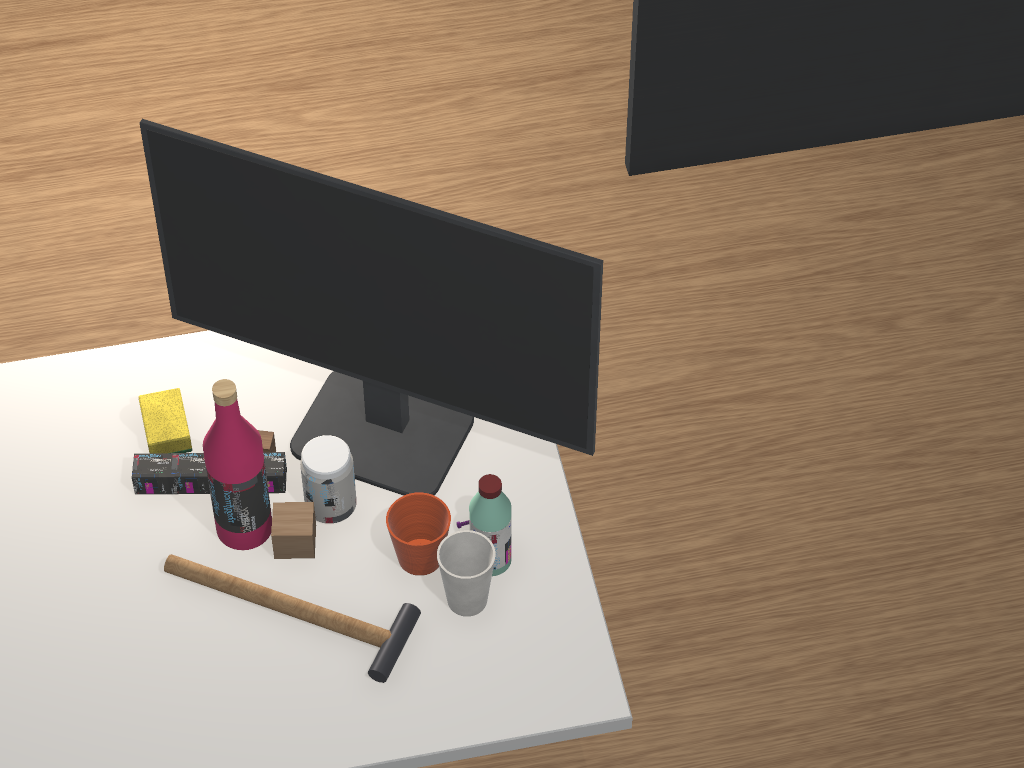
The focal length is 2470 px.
quick check: the jar at (328, 478) or point (958, 20) closer to cam?

jar at (328, 478)

What's farther from the viewpoint: point (355, 19) or the bottle at (493, 519)?

point (355, 19)

Roughly how far is point (607, 323) from the hammer at (308, 612) in the actual scene? Measure in meters. No need to be exact.

1.3

how far away is point (1005, 136) from the camera in this shot
Measure in meters. No need to be exact.

4.6

